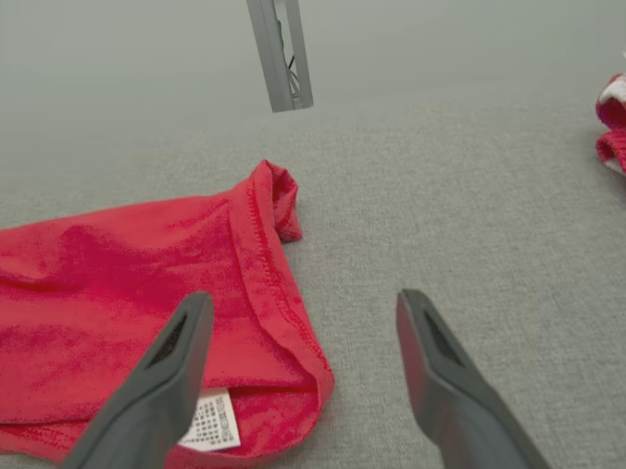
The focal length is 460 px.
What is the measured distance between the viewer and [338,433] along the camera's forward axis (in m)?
0.169

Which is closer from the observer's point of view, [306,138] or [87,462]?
[87,462]

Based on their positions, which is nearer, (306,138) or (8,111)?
(306,138)

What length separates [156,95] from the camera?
28.32 inches

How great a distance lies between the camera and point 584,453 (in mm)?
153

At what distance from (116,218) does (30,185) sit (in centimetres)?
20.8

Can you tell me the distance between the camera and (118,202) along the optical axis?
32.2 centimetres

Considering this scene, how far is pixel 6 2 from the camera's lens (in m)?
0.638

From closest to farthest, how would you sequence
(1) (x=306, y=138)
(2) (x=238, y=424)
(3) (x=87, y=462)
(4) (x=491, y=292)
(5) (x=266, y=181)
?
1. (3) (x=87, y=462)
2. (2) (x=238, y=424)
3. (4) (x=491, y=292)
4. (5) (x=266, y=181)
5. (1) (x=306, y=138)

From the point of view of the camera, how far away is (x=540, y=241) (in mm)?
230

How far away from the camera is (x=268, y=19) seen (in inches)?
26.03

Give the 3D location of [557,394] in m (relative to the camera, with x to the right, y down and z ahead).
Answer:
(0.092, 0.060, 0.170)

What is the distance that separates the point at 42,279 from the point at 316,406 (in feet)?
0.482

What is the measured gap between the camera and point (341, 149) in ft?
1.110

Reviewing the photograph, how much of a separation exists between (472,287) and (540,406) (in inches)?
2.40

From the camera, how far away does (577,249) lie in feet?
0.735

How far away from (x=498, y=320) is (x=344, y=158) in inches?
6.54

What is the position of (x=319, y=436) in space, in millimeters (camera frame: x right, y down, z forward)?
(2, 77, 169)

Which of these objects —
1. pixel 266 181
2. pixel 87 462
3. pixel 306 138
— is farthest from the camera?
pixel 306 138

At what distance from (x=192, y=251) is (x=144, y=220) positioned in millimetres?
33

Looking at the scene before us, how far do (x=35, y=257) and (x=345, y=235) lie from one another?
0.159m

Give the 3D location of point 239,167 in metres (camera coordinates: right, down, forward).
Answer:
(-0.055, -0.049, 0.336)
